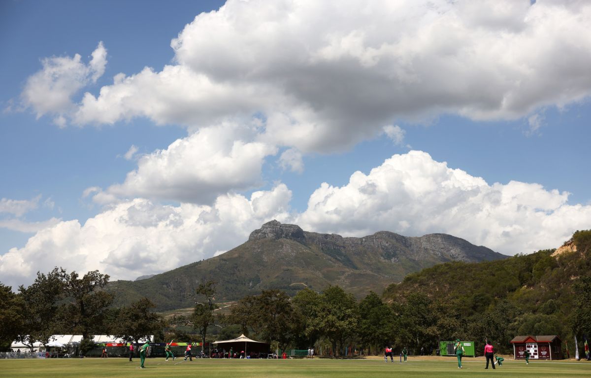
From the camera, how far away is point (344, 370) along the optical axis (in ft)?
112

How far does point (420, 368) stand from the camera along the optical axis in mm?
38656

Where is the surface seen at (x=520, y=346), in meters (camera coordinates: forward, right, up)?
(75.50, 33.87, -23.67)

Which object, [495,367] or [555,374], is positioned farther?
[495,367]

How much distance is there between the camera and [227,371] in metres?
32.1

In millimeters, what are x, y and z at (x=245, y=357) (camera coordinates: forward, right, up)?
(77062, -7687, -25900)

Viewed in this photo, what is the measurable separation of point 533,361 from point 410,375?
43120mm

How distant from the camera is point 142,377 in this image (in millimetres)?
25766

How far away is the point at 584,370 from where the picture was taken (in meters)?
35.2

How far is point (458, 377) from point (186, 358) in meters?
41.7

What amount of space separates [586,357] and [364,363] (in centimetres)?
3677

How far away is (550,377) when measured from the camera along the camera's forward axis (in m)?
25.4

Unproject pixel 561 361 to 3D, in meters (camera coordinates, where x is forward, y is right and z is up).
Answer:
(63.97, 33.98, -22.00)

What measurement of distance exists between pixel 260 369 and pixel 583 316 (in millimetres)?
55372

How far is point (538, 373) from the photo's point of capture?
99.4 feet

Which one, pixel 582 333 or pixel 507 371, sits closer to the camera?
pixel 507 371

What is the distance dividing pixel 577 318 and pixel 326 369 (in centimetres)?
5174

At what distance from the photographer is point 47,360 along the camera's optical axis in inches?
2598

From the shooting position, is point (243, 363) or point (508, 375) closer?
point (508, 375)

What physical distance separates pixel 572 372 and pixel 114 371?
95.7 ft

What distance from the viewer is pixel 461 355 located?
39.6 meters

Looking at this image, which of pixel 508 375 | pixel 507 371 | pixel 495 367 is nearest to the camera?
pixel 508 375

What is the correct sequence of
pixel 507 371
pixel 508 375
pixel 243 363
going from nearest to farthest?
1. pixel 508 375
2. pixel 507 371
3. pixel 243 363
